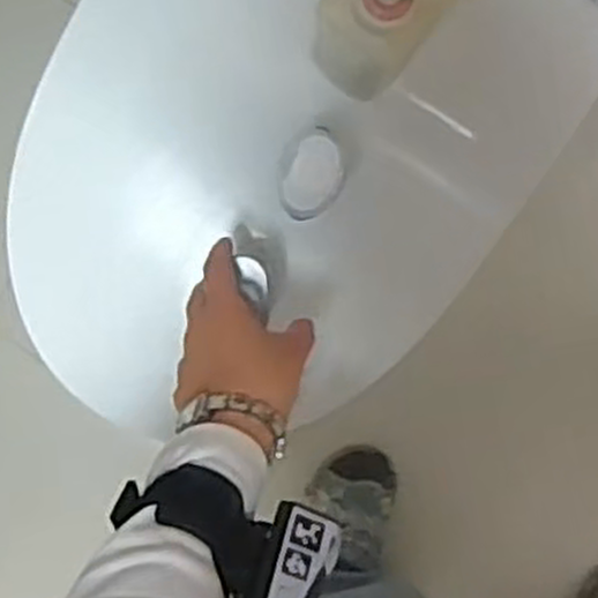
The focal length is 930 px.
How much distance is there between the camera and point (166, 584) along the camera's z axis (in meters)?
0.402

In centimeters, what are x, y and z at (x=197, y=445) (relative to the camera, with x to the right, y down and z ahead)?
(-5.1, 7.1, 46.7)

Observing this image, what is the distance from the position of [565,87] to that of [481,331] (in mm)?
606

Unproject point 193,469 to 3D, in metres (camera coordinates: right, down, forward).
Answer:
(-0.051, 0.080, 0.454)

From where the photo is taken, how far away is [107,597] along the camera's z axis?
391mm

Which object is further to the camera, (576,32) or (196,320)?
(576,32)

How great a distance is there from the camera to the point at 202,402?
49.5cm

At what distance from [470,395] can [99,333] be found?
68.0cm

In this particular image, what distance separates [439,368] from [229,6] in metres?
0.706

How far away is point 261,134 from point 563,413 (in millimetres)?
703

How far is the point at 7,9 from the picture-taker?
4.430ft

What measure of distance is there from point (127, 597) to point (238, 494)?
0.262ft

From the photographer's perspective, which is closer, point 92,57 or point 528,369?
point 92,57

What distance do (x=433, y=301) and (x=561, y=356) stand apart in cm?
58.9

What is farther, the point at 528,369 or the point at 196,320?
the point at 528,369

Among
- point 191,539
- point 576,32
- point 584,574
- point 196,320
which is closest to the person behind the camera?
point 191,539

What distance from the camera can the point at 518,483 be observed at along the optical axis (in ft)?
4.202

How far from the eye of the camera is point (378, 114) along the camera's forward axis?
0.705 m

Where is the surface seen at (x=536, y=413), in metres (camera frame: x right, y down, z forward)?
(0.314, 0.149, 1.277)

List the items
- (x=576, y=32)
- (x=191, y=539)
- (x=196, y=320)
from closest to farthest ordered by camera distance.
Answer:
(x=191, y=539)
(x=196, y=320)
(x=576, y=32)

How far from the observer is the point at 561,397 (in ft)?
4.149

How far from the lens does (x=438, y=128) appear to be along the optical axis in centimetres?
71.4

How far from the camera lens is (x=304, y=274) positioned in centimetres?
71.5
